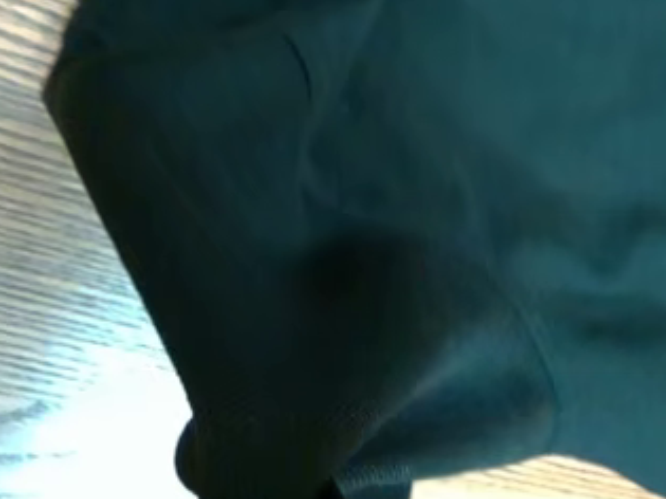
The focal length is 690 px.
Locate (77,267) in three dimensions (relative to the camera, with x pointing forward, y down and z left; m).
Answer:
(0.193, 0.005, 0.074)

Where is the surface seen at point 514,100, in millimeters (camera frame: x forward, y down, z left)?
(214, -45, -55)

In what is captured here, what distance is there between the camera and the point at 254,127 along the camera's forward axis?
0.643 feet

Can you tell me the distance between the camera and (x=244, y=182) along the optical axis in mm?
199

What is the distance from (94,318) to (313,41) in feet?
0.336

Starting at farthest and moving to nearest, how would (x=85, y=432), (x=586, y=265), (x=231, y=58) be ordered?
1. (x=586, y=265)
2. (x=85, y=432)
3. (x=231, y=58)

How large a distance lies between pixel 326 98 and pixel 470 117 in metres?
0.045

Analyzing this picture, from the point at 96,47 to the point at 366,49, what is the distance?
0.076m

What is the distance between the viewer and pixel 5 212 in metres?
0.184

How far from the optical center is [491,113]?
21.3 centimetres

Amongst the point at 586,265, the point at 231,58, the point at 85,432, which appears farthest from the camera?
the point at 586,265

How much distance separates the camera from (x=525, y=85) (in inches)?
8.39

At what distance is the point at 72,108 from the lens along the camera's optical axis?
7.11 inches

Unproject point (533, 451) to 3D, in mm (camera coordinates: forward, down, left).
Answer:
(250, 72, -71)

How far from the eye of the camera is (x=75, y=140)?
0.183 meters

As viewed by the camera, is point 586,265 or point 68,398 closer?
point 68,398

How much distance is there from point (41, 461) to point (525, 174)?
178 mm

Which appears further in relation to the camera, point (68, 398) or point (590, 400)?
point (590, 400)

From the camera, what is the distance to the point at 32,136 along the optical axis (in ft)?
0.591

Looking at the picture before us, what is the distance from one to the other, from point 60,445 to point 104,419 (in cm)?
1.6

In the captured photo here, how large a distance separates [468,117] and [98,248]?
117 mm

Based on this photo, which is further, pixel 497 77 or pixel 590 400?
pixel 590 400

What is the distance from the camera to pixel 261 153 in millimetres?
198
